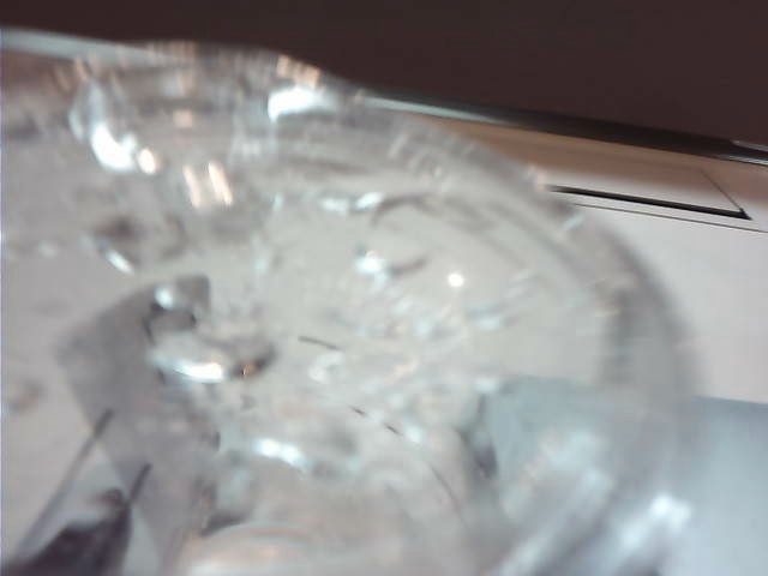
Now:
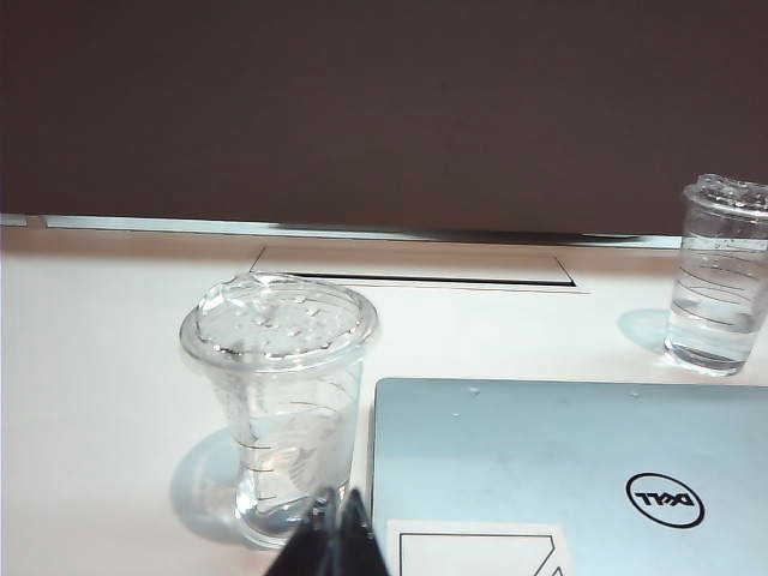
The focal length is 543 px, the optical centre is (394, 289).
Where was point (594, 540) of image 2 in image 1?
out of view
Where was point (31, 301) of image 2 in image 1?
out of view
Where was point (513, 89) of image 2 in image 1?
out of view
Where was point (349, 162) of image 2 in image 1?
out of view
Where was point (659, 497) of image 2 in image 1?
out of view
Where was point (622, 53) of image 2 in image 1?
out of view
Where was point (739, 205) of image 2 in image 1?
out of view
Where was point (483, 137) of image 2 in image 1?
out of view
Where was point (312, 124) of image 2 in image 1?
out of view
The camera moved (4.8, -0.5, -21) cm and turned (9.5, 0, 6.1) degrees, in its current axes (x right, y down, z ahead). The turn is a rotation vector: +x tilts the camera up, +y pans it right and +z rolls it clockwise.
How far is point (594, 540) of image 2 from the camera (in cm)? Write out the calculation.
Same point in image 1: out of view, so can't triangulate
Depth by eye ≈ 27.8 cm
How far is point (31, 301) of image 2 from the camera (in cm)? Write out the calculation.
Same point in image 1: out of view, so can't triangulate
Depth by eye ≈ 54.0 cm
